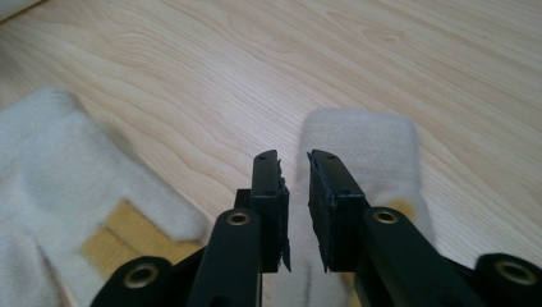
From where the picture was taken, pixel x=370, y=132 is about 20 centimeters away.
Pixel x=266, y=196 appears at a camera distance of 8 centimeters.
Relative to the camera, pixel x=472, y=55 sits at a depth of 22 centimeters.
